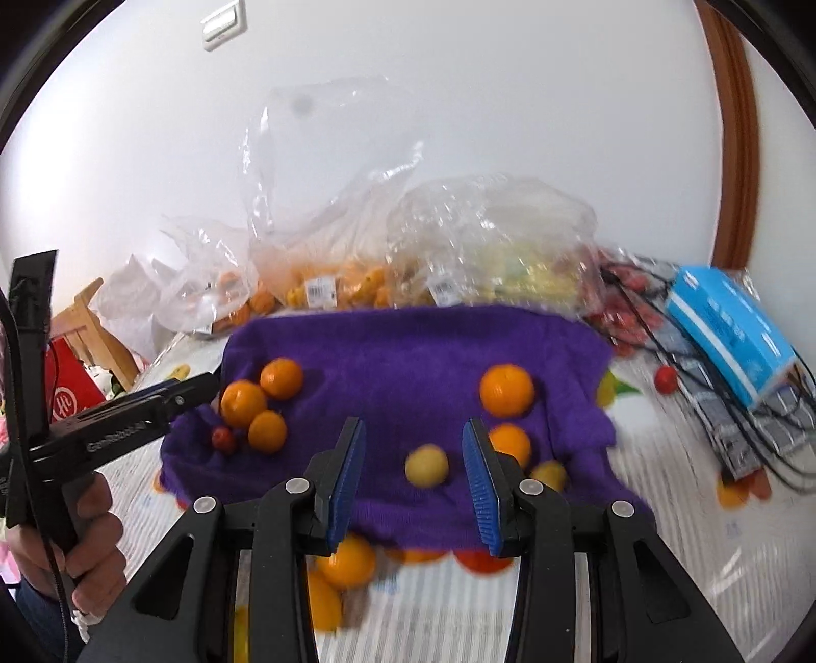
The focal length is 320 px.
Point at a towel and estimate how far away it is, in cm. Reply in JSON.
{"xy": [408, 347], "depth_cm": 31.3}
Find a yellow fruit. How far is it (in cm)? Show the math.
Pixel: (427, 464)
Edge pixels: (404, 466), (449, 466)
Span in pixels = 449 − 404 = 45 px
True span ≈ 2.8 cm
Distance = focal length × true span / span in pixels = 320 × 2.8 / 45 = 19.9 cm
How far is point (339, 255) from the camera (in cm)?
34.3
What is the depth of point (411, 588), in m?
0.14
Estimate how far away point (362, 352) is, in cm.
31.7
